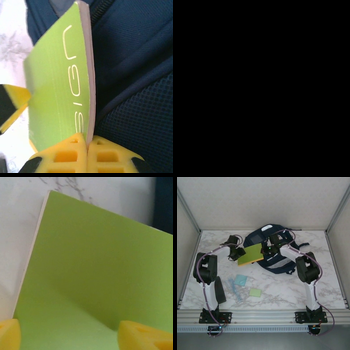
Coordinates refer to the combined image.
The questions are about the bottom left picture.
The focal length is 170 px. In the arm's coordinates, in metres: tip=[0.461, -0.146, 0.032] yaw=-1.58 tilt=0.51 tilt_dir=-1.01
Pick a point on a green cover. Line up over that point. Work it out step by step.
Green cover: pixel (104, 267)
Spot straight below the gripper: (69, 338)
Gap right in the picture ≈ 0.019 m
Gap up in the picture ≈ 0.038 m
Picture right, in the arm's axes = (cos(yaw), sin(yaw)) = (cos(-1.58), sin(-1.58)) = (-0.009, -1.000)
Picture up, in the arm's axes = (-sin(yaw), cos(yaw)) = (1.000, -0.009)
Move = gap right × picture right + gap up × picture up = 0.019 × (-0.009, -1.000) + 0.038 × (1.000, -0.009) = (0.038, -0.019) m
Target = tip + move = (0.461, -0.146) + (0.038, -0.019) = (0.499, -0.165) m
Distance to move = √(0.038² + (-0.019)²) = 0.042 m
Already lined up (within 0.02 m)? 0.042 ≥ 0.02, so no
